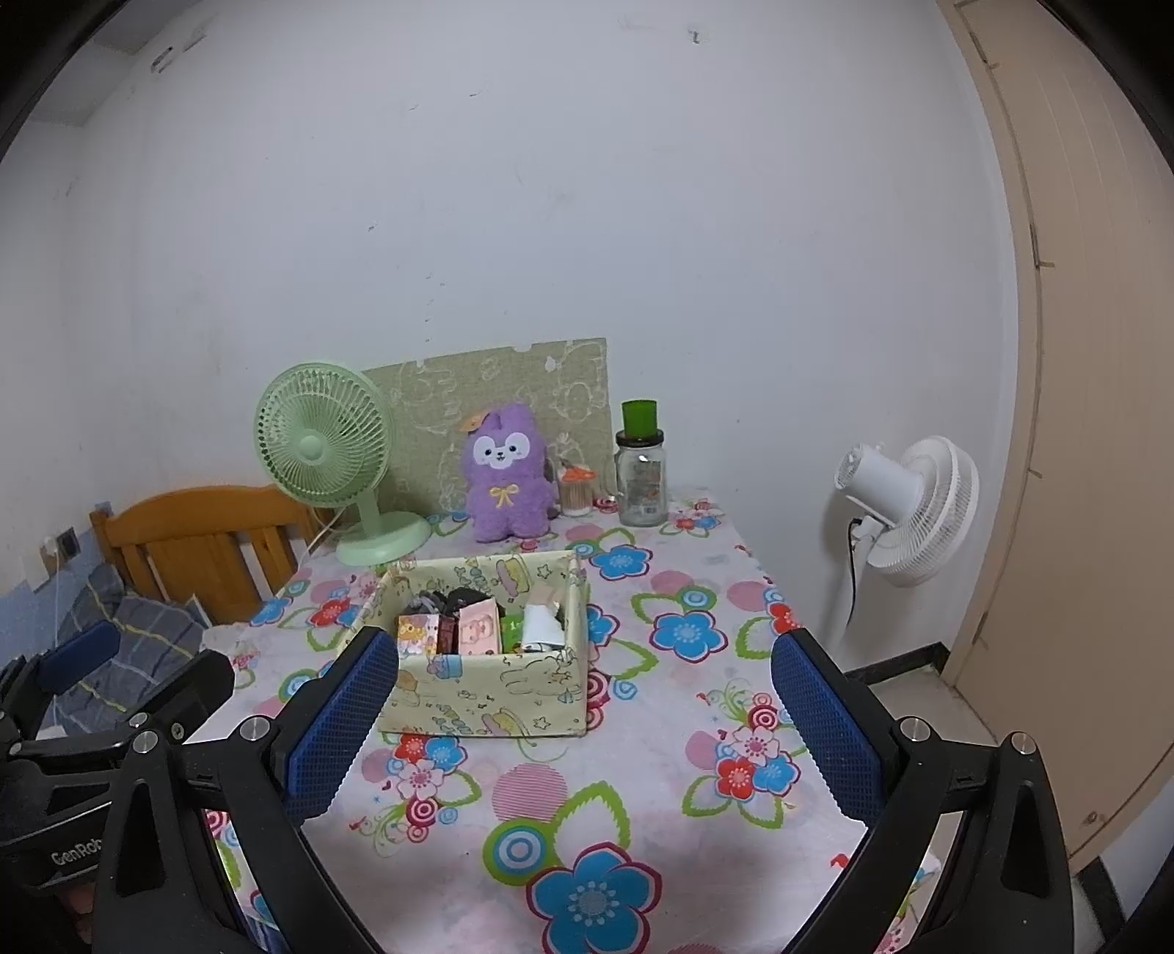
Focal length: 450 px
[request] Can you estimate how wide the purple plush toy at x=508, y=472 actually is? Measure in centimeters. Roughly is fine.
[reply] around 13 centimeters
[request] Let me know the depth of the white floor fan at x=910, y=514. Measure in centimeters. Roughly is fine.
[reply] around 63 centimeters
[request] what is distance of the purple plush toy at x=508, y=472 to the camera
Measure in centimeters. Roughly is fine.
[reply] around 68 centimeters
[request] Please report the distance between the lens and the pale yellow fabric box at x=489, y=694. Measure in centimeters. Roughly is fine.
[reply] around 31 centimeters
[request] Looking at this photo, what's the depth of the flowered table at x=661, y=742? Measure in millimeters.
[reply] around 325 millimeters
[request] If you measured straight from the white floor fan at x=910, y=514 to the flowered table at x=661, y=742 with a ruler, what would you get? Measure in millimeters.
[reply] around 617 millimeters
